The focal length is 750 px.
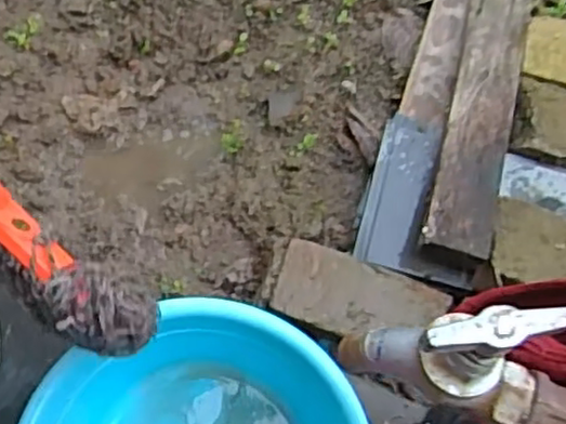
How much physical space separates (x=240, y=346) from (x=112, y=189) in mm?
388

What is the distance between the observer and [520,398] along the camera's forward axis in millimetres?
302

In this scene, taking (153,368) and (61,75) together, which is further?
(61,75)

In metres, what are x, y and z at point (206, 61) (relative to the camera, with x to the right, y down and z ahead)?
(-0.131, -0.257, 1.271)

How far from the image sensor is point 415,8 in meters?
1.333

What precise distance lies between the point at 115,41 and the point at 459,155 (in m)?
0.608

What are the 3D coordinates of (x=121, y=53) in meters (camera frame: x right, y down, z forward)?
(-0.275, -0.270, 1.267)

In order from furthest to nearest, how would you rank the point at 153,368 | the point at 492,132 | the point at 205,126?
1. the point at 205,126
2. the point at 492,132
3. the point at 153,368

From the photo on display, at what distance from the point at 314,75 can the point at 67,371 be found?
0.649 meters

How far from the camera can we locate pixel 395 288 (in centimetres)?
107.9

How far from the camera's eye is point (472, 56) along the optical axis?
120.7 cm

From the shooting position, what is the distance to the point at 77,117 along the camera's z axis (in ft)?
4.013

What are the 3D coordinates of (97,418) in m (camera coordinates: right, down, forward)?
(-0.233, 0.259, 0.932)

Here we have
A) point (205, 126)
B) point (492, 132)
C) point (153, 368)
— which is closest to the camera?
point (153, 368)

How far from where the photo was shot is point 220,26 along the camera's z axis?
4.284 ft

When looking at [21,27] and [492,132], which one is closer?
[492,132]

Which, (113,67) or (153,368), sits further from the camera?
(113,67)

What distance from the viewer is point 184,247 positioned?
3.854ft

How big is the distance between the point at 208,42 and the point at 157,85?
116 millimetres

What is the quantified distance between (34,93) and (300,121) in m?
0.449

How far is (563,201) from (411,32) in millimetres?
392

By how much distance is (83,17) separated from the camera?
51.04 inches

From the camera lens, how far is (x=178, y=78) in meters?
1.263
